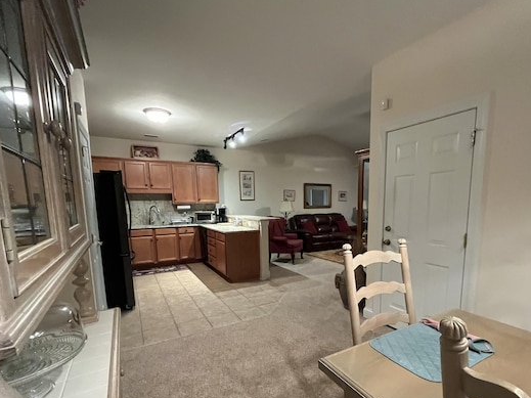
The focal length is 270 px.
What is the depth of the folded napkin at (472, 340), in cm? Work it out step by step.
Edges: (421, 321), (494, 351)
Real size: about 31.1 cm
Size in pixels = sqrt((494 - 421)^2 + (351 - 321)^2) = 79 px
Depth = focal length * real size / size in pixels = 270 * 31.1 / 79 = 106.3 cm
